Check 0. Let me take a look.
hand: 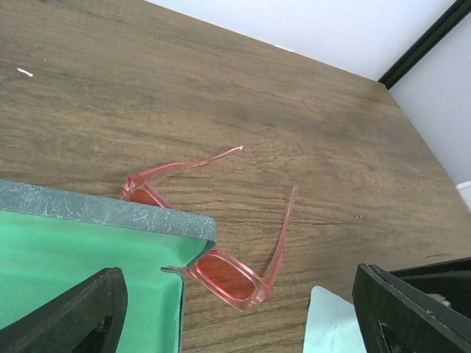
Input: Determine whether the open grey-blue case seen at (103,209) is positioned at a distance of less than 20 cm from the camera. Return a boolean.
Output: True
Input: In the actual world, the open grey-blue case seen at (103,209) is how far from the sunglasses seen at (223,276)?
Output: Best guess: 13.5 cm.
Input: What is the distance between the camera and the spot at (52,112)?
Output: The camera is 27.2 cm from the spot at (52,112).
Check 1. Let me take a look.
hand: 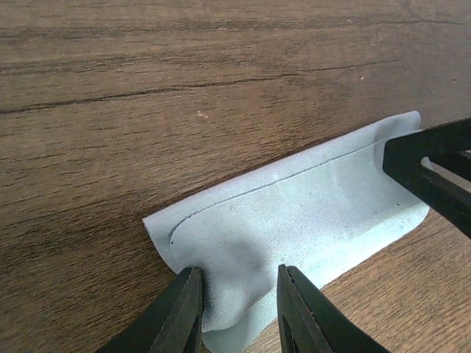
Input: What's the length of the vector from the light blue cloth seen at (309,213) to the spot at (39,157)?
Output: Close to 9.3 cm.
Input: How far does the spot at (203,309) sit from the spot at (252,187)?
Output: Somewhere around 4.4 cm.
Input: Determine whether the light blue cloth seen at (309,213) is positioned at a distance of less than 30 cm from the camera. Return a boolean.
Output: True
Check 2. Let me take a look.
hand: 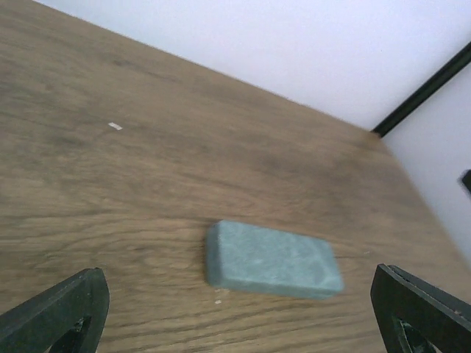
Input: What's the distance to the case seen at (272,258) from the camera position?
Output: 30.4 cm.
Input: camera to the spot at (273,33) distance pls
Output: Roughly 58.0 cm from the viewpoint.
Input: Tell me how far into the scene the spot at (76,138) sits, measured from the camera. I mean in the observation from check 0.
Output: 26.8 cm, roughly.
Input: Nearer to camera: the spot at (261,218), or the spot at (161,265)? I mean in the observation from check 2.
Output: Looks like the spot at (161,265).
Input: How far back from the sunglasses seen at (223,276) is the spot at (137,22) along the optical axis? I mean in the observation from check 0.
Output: 16.7 cm more distance.
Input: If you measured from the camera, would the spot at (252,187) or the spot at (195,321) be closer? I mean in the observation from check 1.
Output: The spot at (195,321) is the nearer one.
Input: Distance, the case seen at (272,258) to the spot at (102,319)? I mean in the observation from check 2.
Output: Approximately 23.0 cm.
